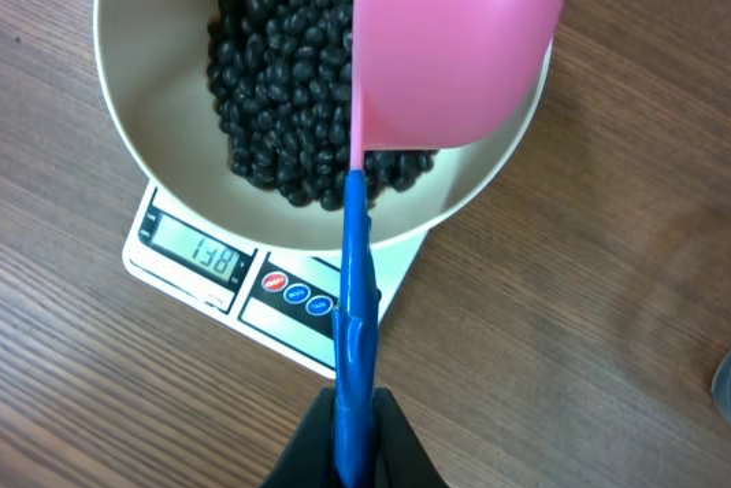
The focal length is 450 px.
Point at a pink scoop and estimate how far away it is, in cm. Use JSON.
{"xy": [448, 54], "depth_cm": 9.7}
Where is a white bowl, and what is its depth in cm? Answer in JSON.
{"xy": [149, 32], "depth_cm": 18.6}
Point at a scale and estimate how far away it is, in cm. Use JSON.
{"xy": [266, 289], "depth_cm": 25.3}
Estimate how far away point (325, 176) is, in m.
0.213
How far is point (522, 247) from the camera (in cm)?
26.2
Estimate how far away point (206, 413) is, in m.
0.281
